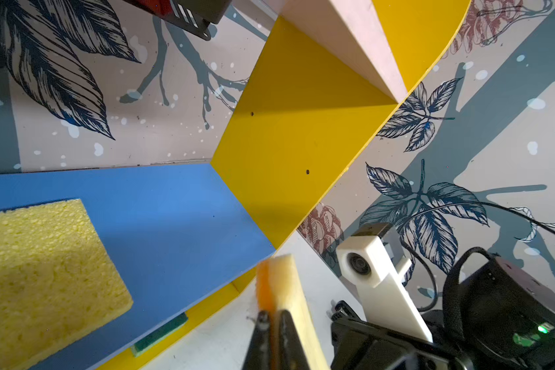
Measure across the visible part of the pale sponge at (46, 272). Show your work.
Physical size ~ 12.0 cm
Edge pixels: (27, 207), (67, 345)
Size in the image = sqrt((67 - 27)**2 + (345 - 207)**2) = 144 px
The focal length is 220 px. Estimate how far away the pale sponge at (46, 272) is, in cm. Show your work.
Depth = focal length * physical size / size in the image = 220 * 12.0 / 144 = 18.3 cm
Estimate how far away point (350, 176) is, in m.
0.64
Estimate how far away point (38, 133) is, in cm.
38.2
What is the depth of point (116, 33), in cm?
36.9
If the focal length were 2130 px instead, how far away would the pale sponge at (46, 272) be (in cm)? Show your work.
Depth = focal length * physical size / size in the image = 2130 * 12.0 / 144 = 177.5 cm
